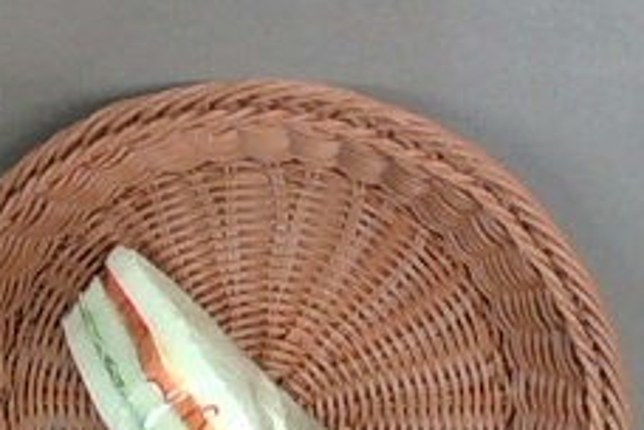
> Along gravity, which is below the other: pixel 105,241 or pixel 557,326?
Pixel 105,241 is lower.
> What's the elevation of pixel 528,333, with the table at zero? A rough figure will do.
Its height is 30 mm.
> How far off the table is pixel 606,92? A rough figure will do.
It's 0 mm up.
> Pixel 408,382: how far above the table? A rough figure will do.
It's 18 mm up.
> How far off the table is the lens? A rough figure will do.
The camera is at 472 mm.
